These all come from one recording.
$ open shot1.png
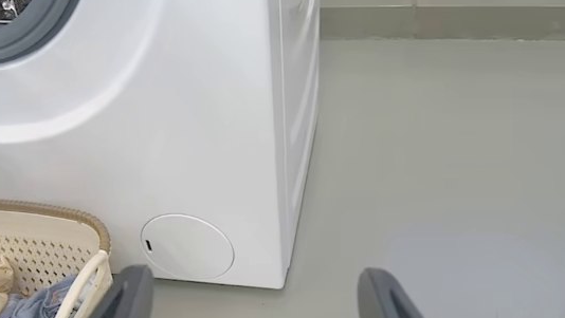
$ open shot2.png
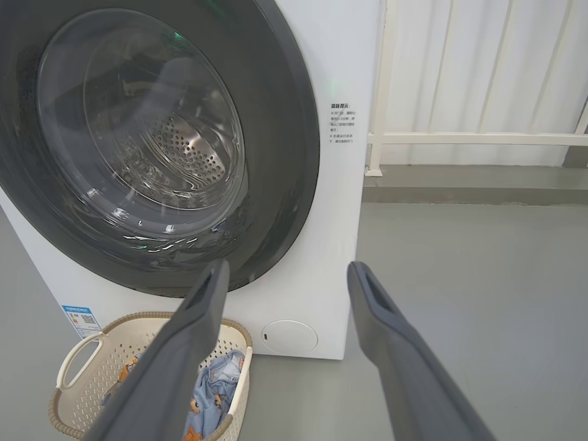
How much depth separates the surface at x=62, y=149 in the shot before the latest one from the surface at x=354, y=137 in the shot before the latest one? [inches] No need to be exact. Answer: ~14 inches
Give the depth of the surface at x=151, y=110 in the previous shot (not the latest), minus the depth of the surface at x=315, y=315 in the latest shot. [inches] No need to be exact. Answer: -3 inches
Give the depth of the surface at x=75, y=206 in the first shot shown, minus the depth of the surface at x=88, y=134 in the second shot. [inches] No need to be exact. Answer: 5 inches
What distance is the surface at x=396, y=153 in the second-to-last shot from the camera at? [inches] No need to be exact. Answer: ~32 inches
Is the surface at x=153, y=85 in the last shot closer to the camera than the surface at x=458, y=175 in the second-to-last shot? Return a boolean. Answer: true
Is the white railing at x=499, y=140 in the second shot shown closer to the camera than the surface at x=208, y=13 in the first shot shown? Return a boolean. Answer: false
